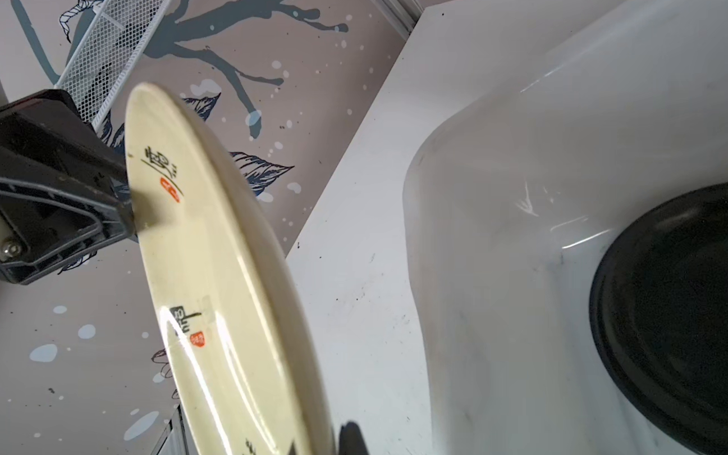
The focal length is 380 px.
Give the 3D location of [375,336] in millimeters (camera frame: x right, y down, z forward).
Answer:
(10, 111, 418)

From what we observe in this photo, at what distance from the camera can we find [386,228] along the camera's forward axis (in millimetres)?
477

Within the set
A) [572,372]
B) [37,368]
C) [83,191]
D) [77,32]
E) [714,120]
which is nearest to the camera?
[83,191]

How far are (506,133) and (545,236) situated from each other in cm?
10.2

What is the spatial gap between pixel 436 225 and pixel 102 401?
2.124 feet

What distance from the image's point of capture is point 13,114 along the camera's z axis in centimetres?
16.7

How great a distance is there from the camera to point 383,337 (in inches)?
16.13

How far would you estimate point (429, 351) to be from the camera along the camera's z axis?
0.642 ft

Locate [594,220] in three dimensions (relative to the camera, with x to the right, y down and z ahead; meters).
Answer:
(0.167, -0.005, 0.297)

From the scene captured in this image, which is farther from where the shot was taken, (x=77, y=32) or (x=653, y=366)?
(x=77, y=32)

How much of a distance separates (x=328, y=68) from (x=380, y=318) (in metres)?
0.42

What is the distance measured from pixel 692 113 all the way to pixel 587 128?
0.175ft

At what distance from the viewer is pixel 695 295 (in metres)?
0.25

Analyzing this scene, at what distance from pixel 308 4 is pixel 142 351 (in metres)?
0.60

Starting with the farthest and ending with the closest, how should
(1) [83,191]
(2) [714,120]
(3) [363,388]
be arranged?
(3) [363,388] > (2) [714,120] > (1) [83,191]

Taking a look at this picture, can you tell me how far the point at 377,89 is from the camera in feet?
2.31

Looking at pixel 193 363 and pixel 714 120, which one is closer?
pixel 193 363

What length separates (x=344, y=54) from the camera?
0.65m

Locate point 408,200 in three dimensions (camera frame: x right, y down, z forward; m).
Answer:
(0.027, -0.017, 0.248)

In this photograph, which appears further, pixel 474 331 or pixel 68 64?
pixel 68 64

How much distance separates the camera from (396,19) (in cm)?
67.4

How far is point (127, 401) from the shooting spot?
2.000 ft

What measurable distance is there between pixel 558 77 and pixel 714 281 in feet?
0.48
